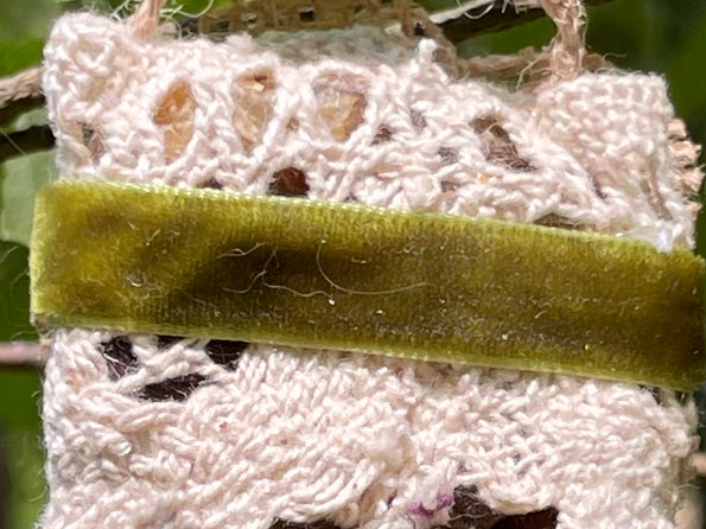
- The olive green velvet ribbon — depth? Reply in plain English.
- From the viewpoint of this photo, the olive green velvet ribbon is 0.194 metres away.
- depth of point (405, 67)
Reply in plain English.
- In camera coordinates, point (405, 67) has a depth of 0.202 metres.
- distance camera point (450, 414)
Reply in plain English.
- The z-distance from the camera to point (450, 414) is 0.197 metres.
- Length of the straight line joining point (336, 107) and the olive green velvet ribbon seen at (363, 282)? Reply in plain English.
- The segment joining point (336, 107) and the olive green velvet ribbon seen at (363, 282) has a length of 0.015 metres.
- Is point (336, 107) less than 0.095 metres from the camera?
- no
